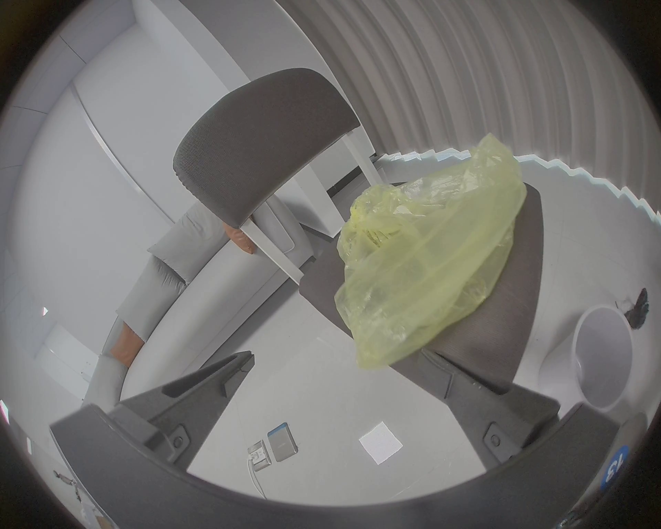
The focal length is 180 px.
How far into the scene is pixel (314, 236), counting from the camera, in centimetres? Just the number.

140.4

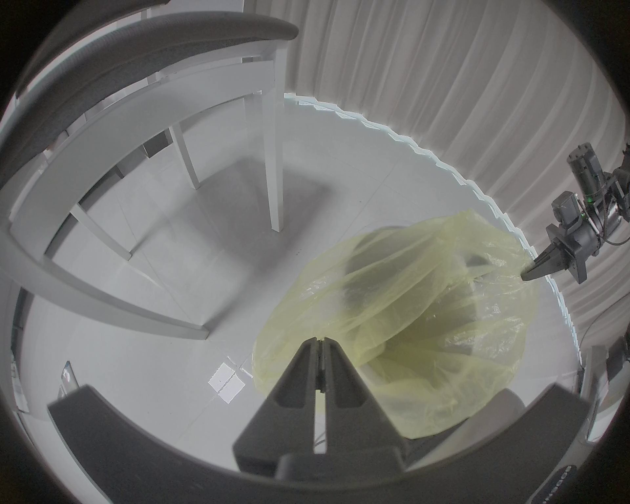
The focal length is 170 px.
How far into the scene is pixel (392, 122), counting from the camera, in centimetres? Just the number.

95.8

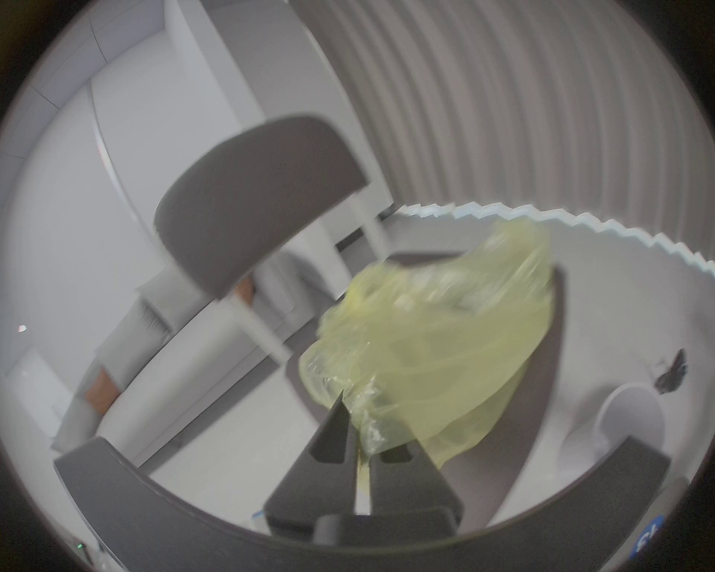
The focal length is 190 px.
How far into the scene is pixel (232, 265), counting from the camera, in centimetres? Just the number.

26.6

